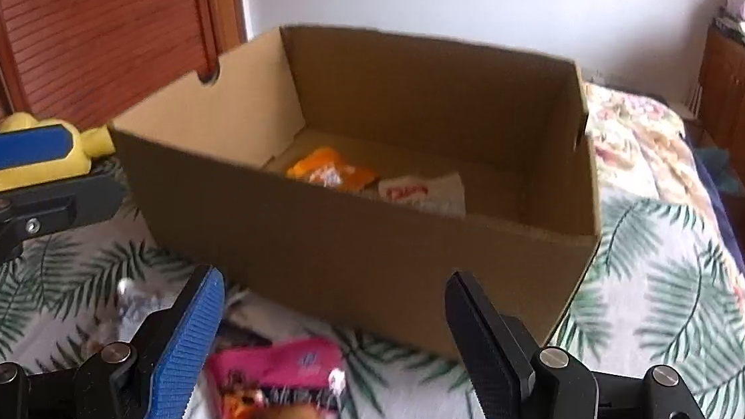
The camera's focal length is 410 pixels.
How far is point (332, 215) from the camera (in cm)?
19.4
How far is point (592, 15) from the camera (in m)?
1.546
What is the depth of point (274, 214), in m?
0.214
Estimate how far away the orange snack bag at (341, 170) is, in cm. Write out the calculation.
Physical size ≈ 7.1 cm
Endpoints: (300, 160), (374, 179)
Size in the image = √((374 − 300)² + (179 − 160)²) = 76 px
Depth = focal length × physical size / size in the image = 410 × 7.1 / 76 = 38.3 cm
